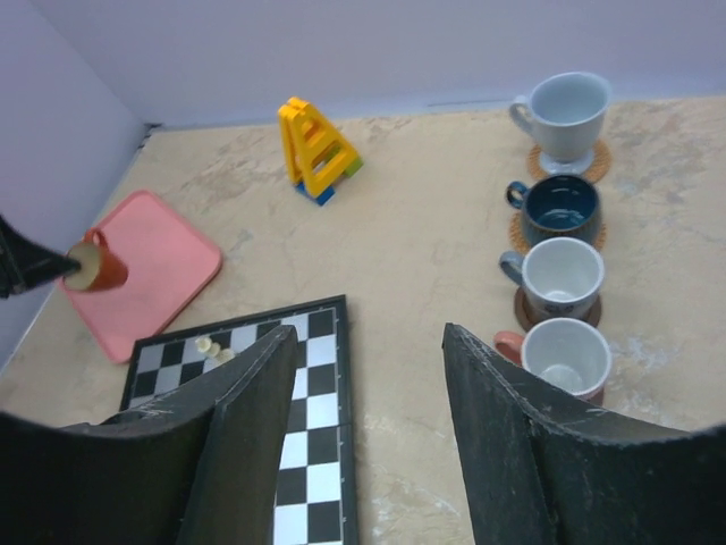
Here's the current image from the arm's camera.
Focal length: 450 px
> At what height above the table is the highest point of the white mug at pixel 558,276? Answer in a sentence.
Measured up from the table, the highest point of the white mug at pixel 558,276 is at 9.6 cm.
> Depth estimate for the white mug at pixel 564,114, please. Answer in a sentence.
The photo places the white mug at pixel 564,114 at a depth of 52.9 cm.
